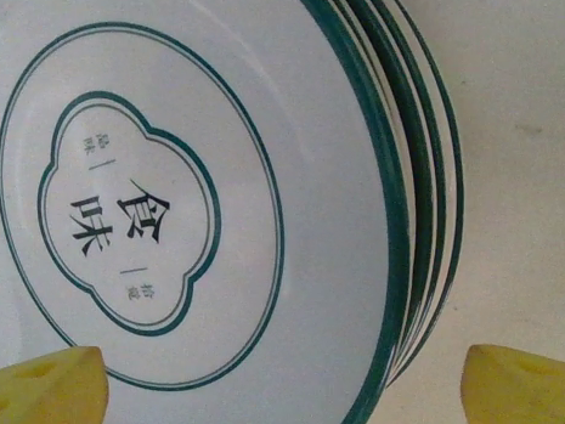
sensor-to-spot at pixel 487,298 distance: 14.5 cm.
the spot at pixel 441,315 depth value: 15.0 cm.
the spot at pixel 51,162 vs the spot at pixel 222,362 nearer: The spot at pixel 222,362.
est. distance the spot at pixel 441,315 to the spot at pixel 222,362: 6.9 cm.
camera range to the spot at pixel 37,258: 17.2 cm.
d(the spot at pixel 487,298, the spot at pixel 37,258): 15.4 cm.
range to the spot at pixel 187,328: 14.4 cm.
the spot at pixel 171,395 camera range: 15.2 cm.
